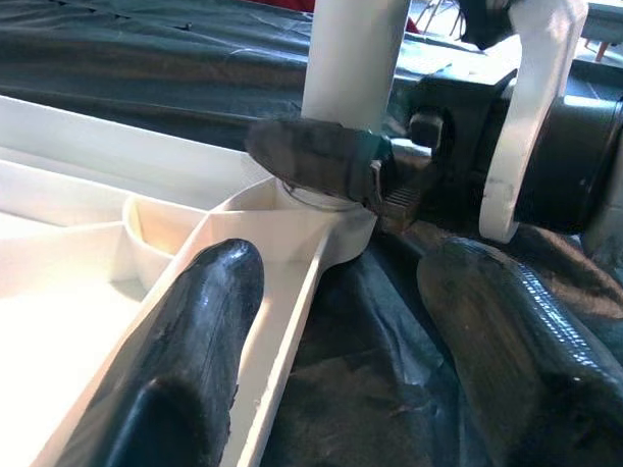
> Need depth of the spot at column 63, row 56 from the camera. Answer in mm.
325 mm
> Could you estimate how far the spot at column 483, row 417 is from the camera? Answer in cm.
7 cm
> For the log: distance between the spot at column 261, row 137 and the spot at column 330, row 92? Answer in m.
0.03 m
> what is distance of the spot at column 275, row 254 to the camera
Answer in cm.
18 cm
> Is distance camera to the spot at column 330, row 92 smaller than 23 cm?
yes
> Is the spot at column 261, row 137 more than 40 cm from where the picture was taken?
no
